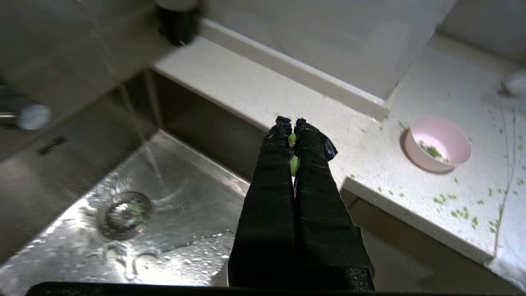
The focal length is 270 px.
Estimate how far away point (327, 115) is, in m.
0.57
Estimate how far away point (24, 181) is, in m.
0.47
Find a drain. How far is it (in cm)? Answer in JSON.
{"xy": [123, 215], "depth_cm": 60.0}
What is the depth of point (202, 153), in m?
0.71
